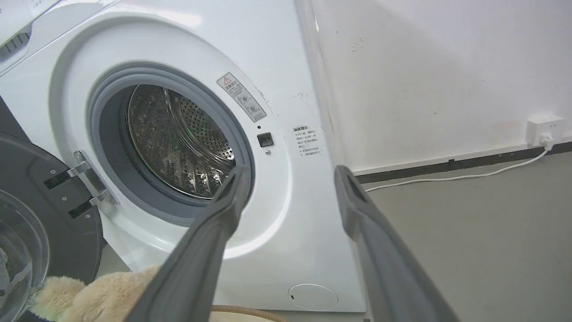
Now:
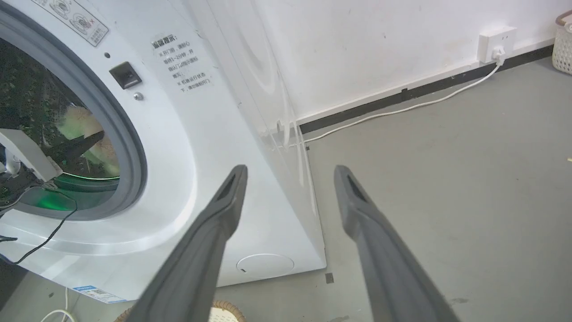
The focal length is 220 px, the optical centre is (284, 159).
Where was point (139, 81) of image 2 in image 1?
[272, 144]
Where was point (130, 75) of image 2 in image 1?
[267, 139]
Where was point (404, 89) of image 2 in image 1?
[451, 160]
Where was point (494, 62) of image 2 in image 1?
[542, 146]
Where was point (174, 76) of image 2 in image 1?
[299, 146]
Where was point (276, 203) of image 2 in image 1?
[338, 241]
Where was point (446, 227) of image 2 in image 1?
[484, 296]
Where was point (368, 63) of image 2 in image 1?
[418, 133]
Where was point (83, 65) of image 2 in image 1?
[241, 129]
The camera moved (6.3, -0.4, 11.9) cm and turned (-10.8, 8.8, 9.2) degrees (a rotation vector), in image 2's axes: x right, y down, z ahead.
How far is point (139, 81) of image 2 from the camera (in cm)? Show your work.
Match in image 1: (272, 144)
Lens distortion: small
With the camera's turn undone = (272, 144) rotated by (10.8, -8.8, -9.2) degrees = (231, 106)
Shift in x = 231 - 139 = 92 px
Pixels from centre = 231 - 284 = -53 px
Depth = (focal length * move right - pixels from centre * move ahead) / shift = (220 * 6.3 - (-53) * 11.9) / 92 = (1386 - (-630.7)) / 92 = 2016.7 / 92 = 21.9 cm
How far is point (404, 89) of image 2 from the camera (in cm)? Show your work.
Match in image 1: (451, 160)
Lens distortion: small
With the camera's turn undone = (451, 160) rotated by (10.8, -8.8, -9.2) degrees = (402, 98)
Shift in y = 98 - 89 = 9 px, too small to triangulate
Depth by eye: about 75.1 cm
